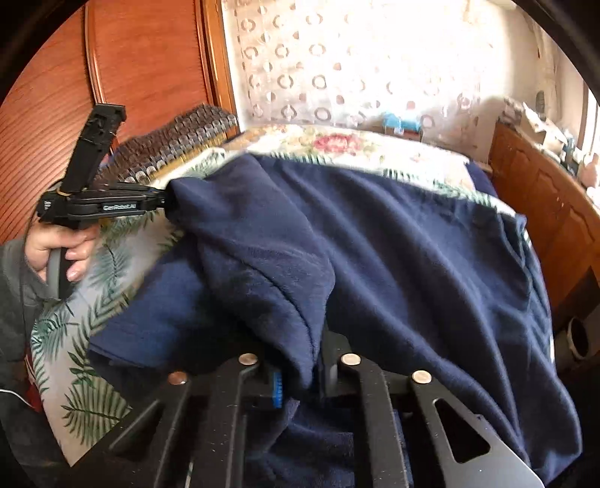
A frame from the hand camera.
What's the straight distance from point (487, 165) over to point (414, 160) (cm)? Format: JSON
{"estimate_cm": 114.7}
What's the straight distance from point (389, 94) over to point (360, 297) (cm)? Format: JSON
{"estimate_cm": 188.0}
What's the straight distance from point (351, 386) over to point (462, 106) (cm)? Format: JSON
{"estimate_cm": 202.8}
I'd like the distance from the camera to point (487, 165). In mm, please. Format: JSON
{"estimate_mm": 1348}
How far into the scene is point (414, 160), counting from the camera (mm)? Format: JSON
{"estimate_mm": 923}
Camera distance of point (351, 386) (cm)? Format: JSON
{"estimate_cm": 7.0}
